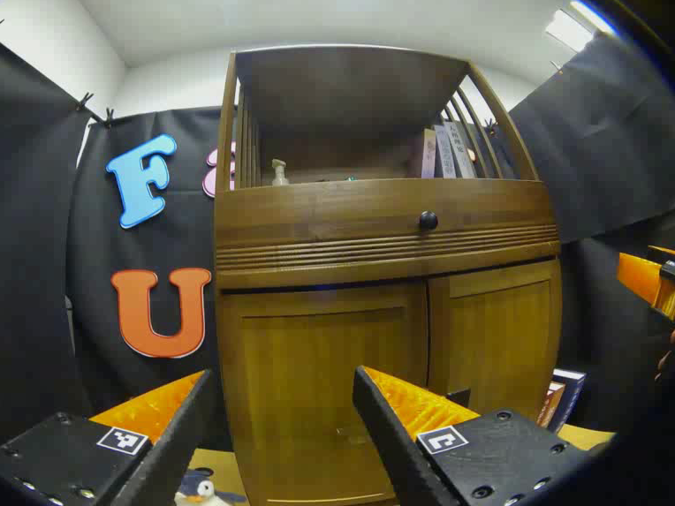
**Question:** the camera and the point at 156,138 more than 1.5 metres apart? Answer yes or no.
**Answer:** no

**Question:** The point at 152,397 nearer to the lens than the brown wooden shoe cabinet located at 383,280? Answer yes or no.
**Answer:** yes

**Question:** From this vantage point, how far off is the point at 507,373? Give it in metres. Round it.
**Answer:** approximately 0.33 metres

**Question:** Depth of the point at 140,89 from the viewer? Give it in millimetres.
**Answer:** approximately 1077 millimetres

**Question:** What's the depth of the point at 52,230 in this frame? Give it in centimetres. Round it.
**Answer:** approximately 46 centimetres

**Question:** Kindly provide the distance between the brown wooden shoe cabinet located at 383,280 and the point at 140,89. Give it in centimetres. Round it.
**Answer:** approximately 178 centimetres

